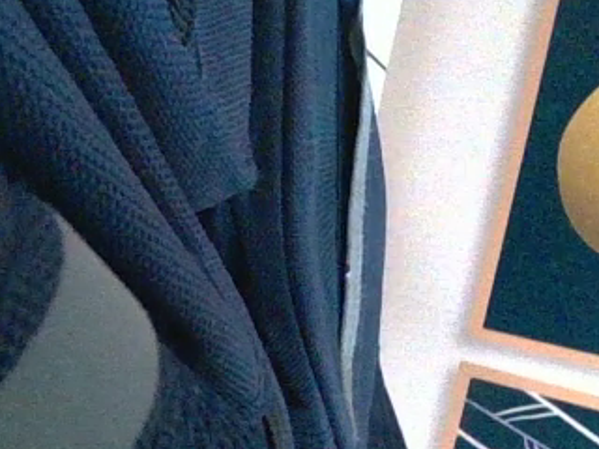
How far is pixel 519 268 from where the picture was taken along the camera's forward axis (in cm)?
63.0

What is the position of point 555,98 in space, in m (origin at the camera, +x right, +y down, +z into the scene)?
(0.199, -0.099, 0.631)

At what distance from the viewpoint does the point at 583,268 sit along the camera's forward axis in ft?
2.02

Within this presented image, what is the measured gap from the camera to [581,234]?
61.8 centimetres

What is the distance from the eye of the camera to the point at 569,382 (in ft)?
2.01

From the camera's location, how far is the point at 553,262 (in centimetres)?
62.3

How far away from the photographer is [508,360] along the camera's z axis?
0.63 metres

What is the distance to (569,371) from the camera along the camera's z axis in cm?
61.3

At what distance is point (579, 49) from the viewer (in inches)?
24.69

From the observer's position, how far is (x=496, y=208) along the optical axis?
0.64 m
